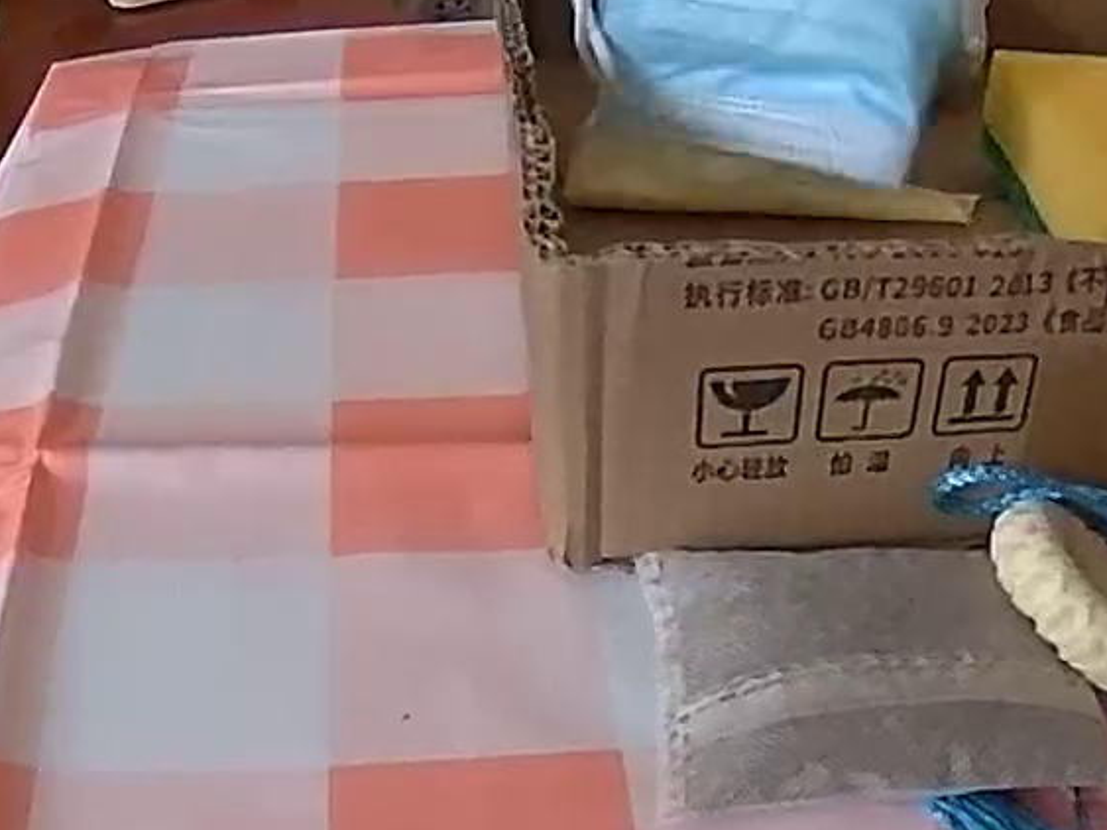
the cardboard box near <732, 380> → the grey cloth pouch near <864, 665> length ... 57 mm
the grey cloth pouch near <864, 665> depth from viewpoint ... 259 mm
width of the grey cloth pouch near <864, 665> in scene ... 75 mm
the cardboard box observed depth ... 266 mm
